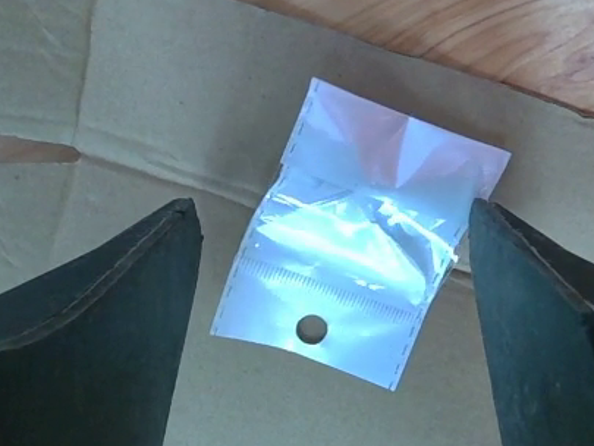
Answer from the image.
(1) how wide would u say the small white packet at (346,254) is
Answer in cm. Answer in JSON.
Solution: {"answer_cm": 4.7}
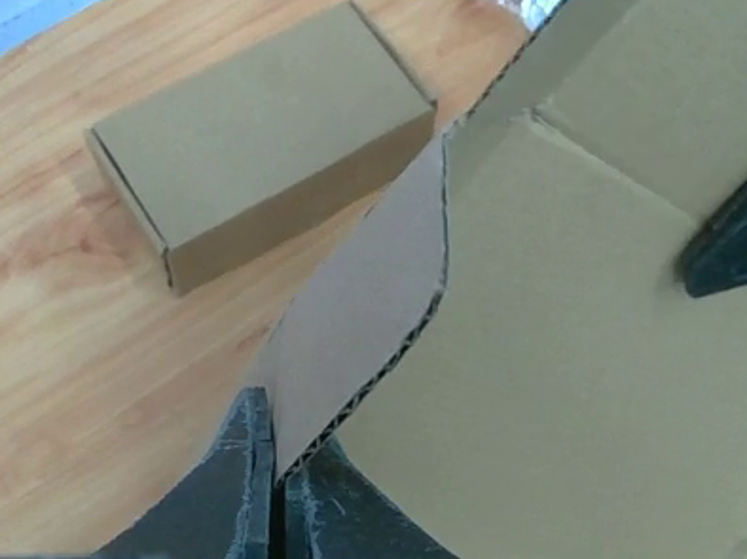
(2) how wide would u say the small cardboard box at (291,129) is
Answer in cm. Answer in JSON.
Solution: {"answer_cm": 10.8}
